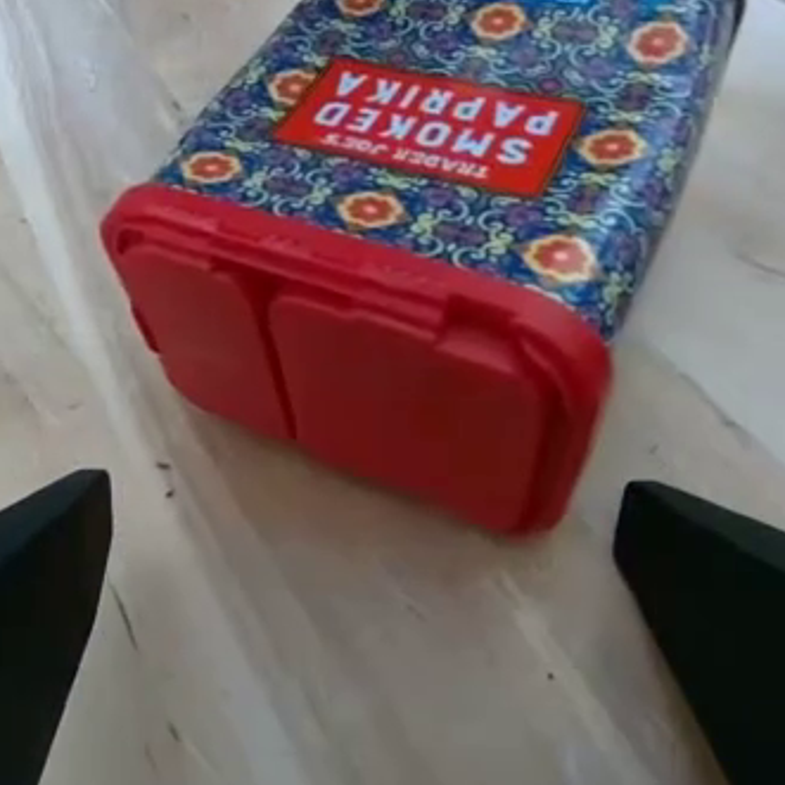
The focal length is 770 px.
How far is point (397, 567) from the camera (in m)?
0.11
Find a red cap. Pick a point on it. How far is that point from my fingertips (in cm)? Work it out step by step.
Where the fingertips would meet: pixel (375, 507), depth ≈ 10.9 cm
Red cap: pixel (356, 373), depth ≈ 9.5 cm
Forward = object depth − fingertip depth = 9.5 − 10.9 = -1.4 cm
Right of the fingertips ≈ -0.4 cm
Down from the fingertips ≈ -1.9 cm
Straight-line distance = √(forward² + right² + down²) = √((-1.4)² + (-0.4)² + (-1.9)²) = 2.4 cm
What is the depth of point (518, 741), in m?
0.10
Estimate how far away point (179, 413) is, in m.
0.14
